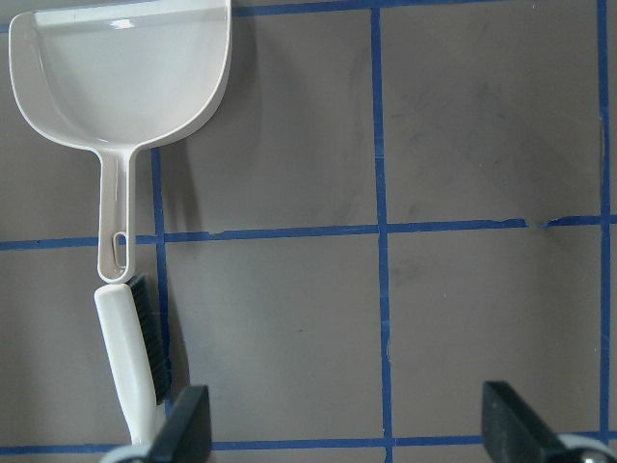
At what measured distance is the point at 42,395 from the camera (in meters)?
0.507

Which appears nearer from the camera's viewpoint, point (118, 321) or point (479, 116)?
point (118, 321)

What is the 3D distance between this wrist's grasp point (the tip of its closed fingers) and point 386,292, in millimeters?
334

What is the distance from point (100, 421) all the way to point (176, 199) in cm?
26.9

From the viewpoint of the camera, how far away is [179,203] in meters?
0.488

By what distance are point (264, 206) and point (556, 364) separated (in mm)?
362

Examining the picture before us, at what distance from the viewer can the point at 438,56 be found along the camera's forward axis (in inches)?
18.47

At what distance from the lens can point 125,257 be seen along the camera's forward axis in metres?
0.464

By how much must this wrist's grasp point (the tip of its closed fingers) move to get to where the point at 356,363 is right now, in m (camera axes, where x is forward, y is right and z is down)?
(0.332, 0.035, 0.089)

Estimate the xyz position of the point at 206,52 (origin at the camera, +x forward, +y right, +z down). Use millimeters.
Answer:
(477, -115, -188)

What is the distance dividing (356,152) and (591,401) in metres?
0.375

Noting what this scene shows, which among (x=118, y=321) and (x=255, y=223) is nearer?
(x=118, y=321)

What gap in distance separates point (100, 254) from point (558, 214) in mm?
470

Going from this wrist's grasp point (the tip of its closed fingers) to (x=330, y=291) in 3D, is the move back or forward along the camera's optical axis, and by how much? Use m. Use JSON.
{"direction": "forward", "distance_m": 0.329}

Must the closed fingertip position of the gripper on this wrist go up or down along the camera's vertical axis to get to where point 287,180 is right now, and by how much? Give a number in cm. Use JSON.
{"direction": "up", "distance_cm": 11.1}

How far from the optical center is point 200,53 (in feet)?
1.566

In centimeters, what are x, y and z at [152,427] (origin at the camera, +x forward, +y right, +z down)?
(44.9, -16.3, 20.2)

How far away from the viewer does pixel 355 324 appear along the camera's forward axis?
1.606 feet

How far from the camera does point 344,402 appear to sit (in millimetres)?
495

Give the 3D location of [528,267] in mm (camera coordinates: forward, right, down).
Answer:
(479, 231, 42)

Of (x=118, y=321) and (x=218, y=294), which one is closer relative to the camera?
(x=118, y=321)

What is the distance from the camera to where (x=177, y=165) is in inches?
19.13

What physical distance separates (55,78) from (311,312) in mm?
379

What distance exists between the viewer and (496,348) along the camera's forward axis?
19.11 inches

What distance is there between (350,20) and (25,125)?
0.372 m
